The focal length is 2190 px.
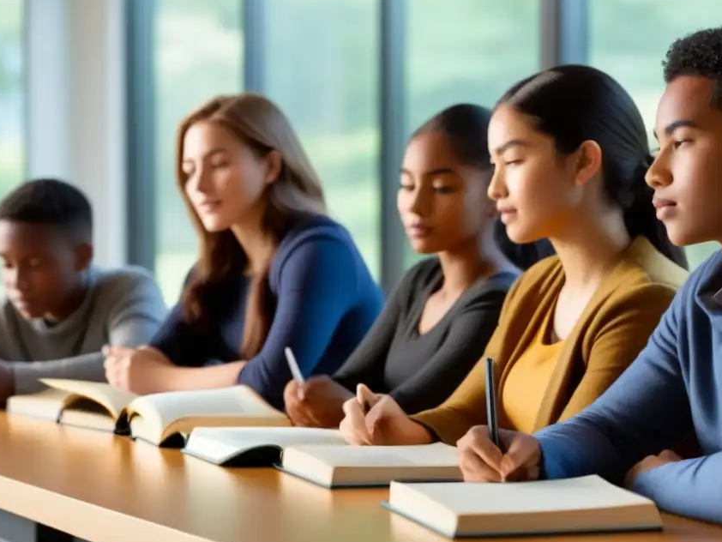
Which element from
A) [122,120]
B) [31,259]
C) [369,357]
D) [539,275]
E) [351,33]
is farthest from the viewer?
[122,120]

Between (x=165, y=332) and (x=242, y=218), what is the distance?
0.38m

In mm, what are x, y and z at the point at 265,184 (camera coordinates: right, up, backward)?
(-205, 184, -4681)

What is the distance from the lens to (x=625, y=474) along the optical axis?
109 inches

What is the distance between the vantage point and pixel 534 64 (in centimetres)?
589

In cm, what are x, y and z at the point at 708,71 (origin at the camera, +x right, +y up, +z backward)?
(41, 24, -261)

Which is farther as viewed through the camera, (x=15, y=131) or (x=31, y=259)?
(x=15, y=131)

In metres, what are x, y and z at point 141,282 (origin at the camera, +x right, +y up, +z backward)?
(-0.54, -0.03, -5.34)

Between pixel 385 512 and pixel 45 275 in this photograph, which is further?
pixel 45 275

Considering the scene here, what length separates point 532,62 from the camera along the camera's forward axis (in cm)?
592

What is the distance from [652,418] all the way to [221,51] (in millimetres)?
5463

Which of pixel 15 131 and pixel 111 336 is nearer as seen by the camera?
pixel 111 336

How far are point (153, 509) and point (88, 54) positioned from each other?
6.25 meters

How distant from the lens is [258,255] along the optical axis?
4.72 m

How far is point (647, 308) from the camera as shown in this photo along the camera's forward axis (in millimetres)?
3055

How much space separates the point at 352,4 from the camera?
6970 mm

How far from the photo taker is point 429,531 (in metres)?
2.30

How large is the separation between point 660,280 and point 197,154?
1649mm

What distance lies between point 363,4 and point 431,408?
3414mm

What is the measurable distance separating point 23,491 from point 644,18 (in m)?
2.76

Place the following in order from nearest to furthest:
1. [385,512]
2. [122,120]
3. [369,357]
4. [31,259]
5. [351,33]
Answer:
[385,512], [369,357], [31,259], [351,33], [122,120]

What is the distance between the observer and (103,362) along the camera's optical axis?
16.1ft

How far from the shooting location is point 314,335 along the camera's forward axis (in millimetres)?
4375
